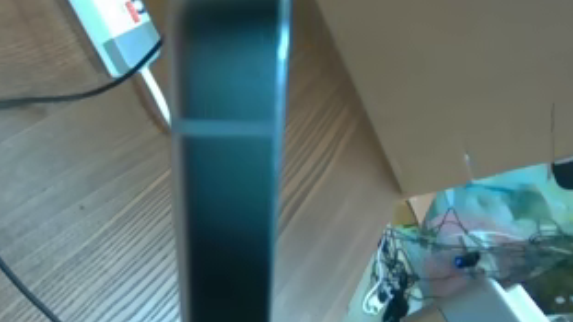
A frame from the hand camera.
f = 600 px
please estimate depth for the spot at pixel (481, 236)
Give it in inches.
99.5 inches
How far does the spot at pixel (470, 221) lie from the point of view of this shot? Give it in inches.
99.8 inches
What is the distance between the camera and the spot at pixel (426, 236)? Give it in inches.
104.7 inches
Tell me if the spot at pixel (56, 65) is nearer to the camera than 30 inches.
Yes
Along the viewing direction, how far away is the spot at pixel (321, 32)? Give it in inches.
33.7 inches
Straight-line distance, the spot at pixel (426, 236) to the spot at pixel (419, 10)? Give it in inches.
77.5 inches
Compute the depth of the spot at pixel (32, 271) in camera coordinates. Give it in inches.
15.8 inches
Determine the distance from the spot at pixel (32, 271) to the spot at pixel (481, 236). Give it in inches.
92.6 inches
